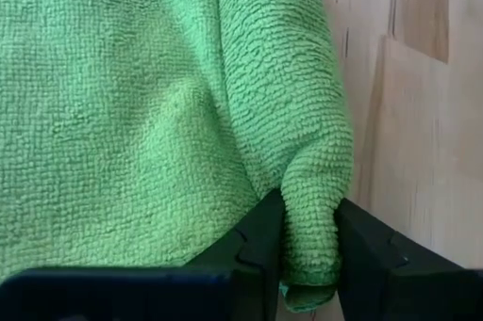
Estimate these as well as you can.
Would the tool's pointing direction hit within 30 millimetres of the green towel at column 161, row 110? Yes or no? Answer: no
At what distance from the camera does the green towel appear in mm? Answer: 109
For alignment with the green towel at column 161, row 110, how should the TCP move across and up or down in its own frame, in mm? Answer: left: 53, up: 33
